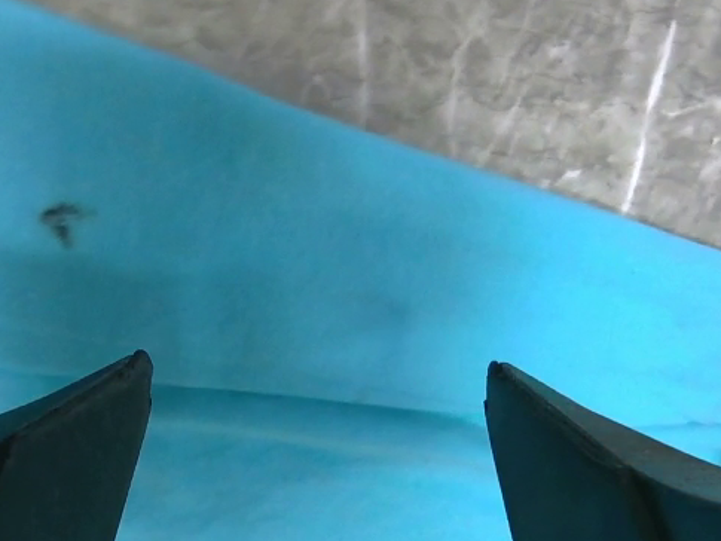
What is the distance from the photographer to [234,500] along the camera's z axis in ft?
0.64

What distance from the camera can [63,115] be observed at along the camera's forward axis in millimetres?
147

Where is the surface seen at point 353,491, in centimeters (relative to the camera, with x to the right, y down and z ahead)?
(-0.3, 8.3, 21.5)

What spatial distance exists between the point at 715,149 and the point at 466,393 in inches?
5.92

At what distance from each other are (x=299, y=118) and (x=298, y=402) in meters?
0.09

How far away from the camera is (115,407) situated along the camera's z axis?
0.403 ft

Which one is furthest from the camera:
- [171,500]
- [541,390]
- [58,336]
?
[171,500]

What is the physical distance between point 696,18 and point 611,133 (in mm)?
55

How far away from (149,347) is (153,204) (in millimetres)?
42

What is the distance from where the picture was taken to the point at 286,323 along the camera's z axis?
18.7 cm

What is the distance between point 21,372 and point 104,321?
1.02 inches

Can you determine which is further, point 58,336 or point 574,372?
point 574,372

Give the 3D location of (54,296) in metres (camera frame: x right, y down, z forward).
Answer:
(-0.084, 0.007, 0.155)

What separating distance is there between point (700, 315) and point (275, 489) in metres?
0.21

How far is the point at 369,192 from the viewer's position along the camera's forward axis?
0.618ft

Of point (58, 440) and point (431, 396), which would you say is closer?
point (58, 440)

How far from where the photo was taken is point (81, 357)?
0.531 feet

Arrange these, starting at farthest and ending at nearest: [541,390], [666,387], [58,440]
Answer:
1. [666,387]
2. [541,390]
3. [58,440]

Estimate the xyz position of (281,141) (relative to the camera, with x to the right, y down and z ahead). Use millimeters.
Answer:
(-23, -38, 172)

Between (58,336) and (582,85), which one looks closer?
(58,336)

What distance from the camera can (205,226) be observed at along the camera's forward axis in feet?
0.55

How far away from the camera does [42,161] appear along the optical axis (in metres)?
0.15

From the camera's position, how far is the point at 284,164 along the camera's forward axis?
0.17 meters
